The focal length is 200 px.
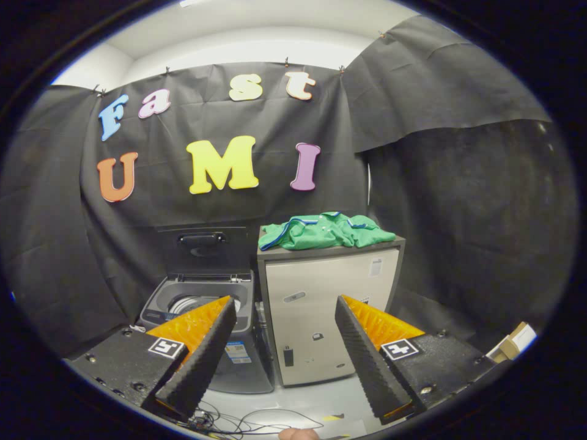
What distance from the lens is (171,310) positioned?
0.544 metres

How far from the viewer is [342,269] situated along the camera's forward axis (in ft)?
1.437

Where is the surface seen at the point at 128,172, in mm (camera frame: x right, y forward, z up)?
(-945, 795, 319)

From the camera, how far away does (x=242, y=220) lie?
99.8 centimetres

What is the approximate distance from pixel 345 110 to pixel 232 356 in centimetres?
143.2

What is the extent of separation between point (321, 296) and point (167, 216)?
90.4 cm

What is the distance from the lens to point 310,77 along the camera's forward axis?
91.1 centimetres

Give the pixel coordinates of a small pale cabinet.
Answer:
(321,318)

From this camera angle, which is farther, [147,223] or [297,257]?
[147,223]

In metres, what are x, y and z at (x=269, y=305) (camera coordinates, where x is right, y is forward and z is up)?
(-0.058, 0.431, -0.237)

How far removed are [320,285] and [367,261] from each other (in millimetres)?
131

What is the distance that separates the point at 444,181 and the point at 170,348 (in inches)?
32.72

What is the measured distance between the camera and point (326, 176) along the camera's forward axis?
1.043 metres

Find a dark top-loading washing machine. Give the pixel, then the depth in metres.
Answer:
[181,296], 0.640 metres

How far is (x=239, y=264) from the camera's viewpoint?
0.717m

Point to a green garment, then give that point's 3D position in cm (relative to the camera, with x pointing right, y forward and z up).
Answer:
[326,231], at (8.2, 48.1, -3.4)

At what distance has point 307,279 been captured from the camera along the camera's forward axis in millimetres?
430

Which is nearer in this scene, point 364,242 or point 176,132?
point 364,242

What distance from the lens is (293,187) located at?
3.326ft

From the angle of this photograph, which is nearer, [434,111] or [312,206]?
[434,111]

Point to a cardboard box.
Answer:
(512, 341)
